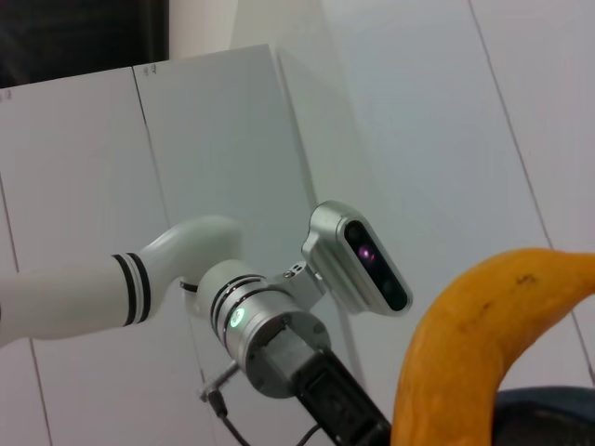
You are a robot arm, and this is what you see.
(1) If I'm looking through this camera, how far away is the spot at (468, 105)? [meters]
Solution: 0.723
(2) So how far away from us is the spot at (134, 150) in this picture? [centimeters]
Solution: 149.7
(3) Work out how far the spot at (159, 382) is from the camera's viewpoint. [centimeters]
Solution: 140.5
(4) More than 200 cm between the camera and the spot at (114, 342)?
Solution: No
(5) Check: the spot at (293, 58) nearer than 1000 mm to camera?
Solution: No
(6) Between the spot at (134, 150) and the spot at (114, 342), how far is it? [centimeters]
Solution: 50.0
